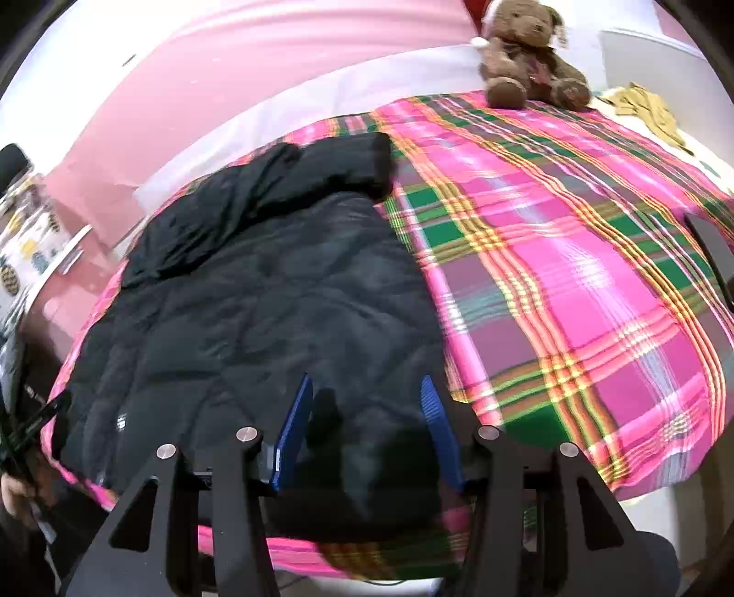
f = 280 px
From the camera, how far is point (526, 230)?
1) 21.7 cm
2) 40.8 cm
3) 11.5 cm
1
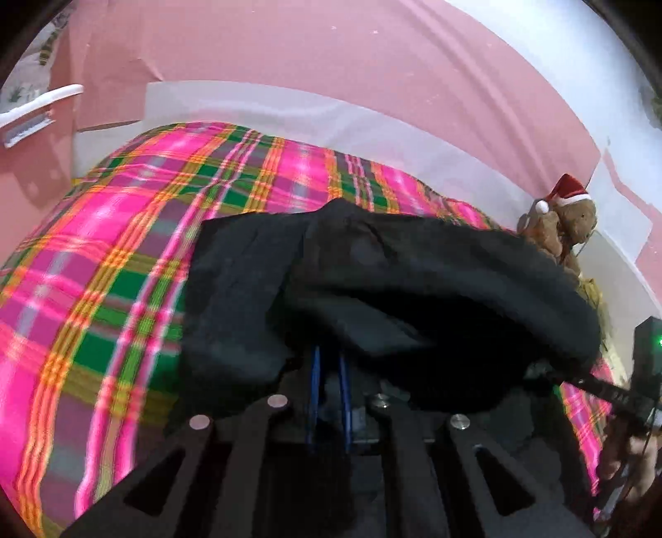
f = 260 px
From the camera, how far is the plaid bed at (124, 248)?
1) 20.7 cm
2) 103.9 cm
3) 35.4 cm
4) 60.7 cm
1
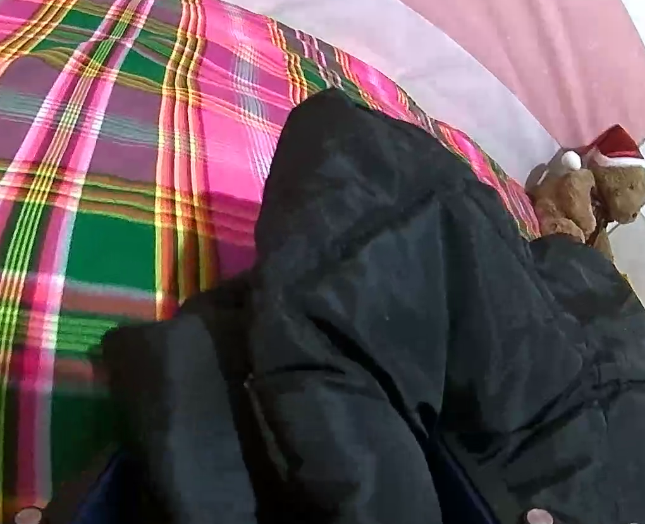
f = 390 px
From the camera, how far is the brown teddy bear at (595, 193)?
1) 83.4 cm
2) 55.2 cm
1
